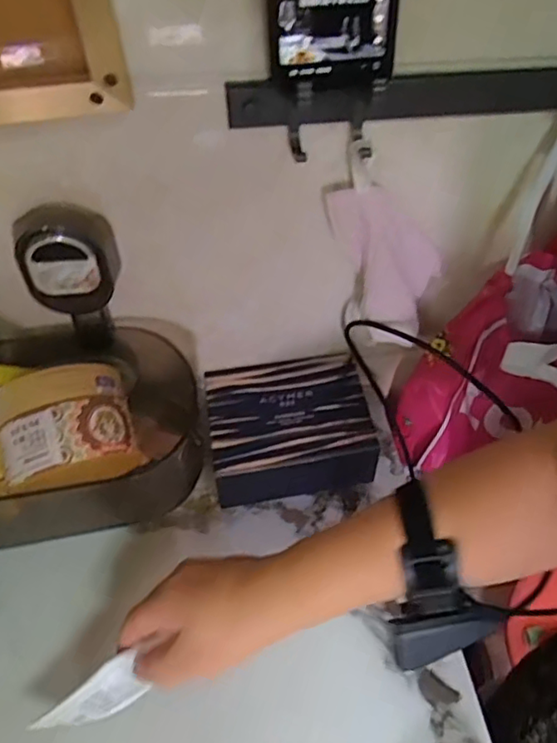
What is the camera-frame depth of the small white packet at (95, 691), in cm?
40.3
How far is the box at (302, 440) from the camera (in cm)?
57.7
